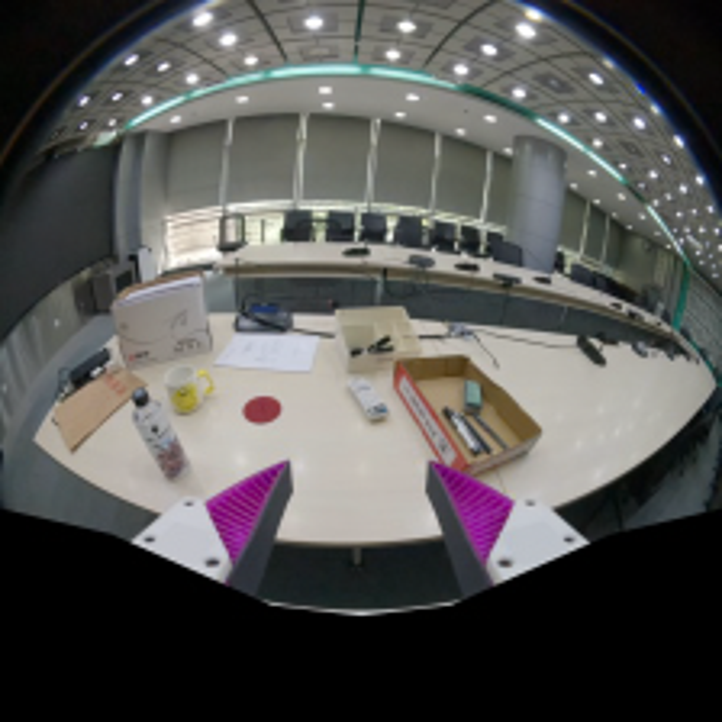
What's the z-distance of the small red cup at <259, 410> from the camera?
60.7 cm
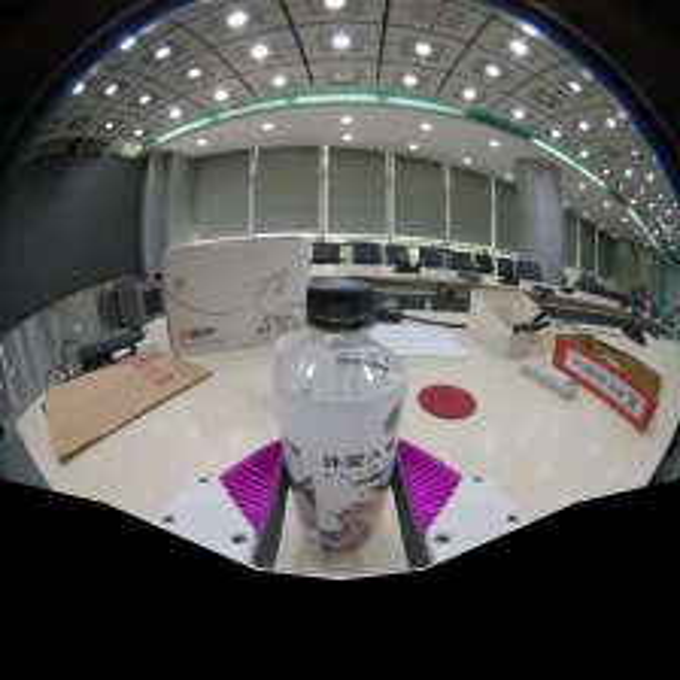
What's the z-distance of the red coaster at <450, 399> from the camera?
36.1 cm
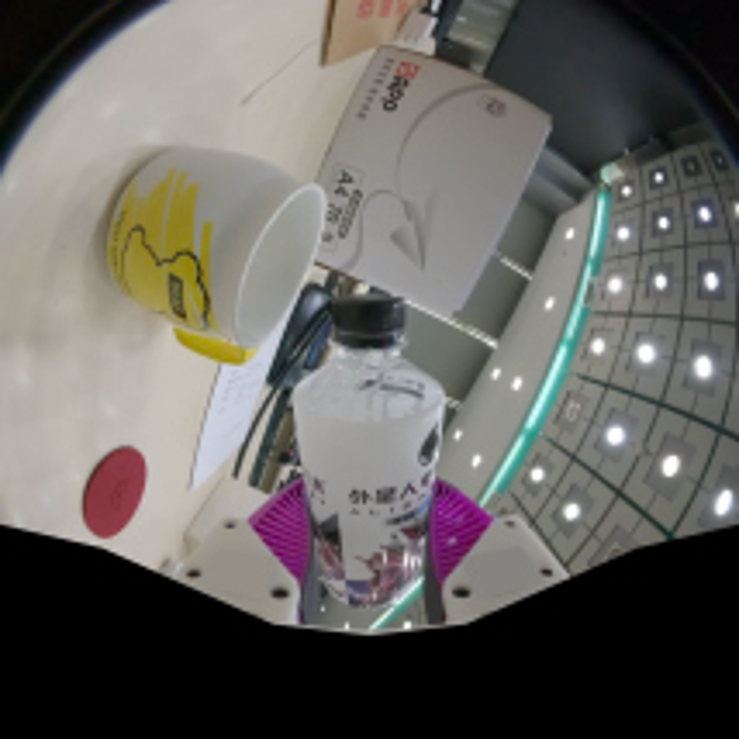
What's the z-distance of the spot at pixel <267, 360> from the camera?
47.7 cm
